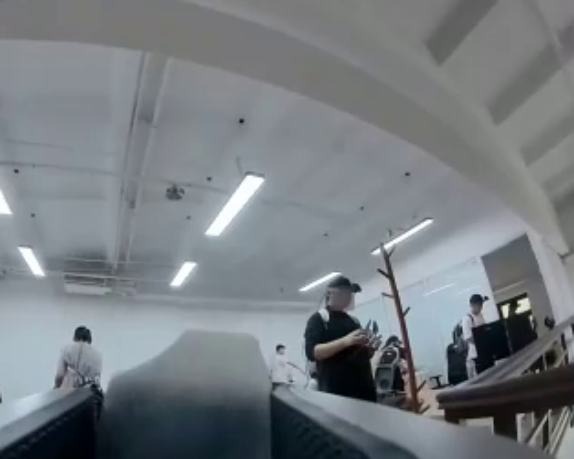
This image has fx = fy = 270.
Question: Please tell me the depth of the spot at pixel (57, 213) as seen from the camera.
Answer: 3.19 metres.

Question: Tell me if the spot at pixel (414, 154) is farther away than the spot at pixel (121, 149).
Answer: Yep.

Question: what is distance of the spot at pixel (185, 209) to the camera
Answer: 4.28 metres.

